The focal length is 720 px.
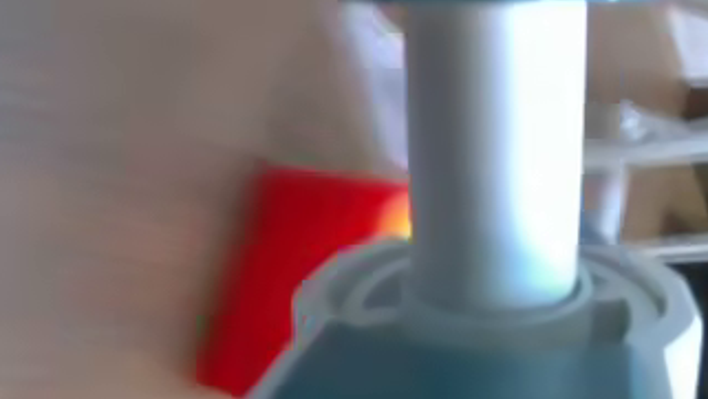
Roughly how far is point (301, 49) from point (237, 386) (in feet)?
0.425

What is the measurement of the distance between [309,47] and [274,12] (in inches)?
1.02

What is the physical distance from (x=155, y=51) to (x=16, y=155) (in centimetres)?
5.4

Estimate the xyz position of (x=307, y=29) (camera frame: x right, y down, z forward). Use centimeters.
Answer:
(-1.8, -6.9, 29.3)

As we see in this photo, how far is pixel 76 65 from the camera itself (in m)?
0.211

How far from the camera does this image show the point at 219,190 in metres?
0.266

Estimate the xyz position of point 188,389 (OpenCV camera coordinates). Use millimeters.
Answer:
(-56, 66, 267)

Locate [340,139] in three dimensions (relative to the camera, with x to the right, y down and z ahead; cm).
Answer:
(-0.5, -2.7, 32.4)

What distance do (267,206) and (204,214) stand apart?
23mm

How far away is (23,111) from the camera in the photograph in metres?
0.201

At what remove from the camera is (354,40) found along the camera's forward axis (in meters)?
0.320

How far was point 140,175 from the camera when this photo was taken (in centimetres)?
23.6

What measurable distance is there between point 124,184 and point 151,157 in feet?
0.040

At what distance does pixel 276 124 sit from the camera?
0.939 feet

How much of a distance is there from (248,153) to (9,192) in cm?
9.0

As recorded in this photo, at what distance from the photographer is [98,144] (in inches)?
8.70

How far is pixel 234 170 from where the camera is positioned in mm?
271

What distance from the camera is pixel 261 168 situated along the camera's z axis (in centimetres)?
28.2
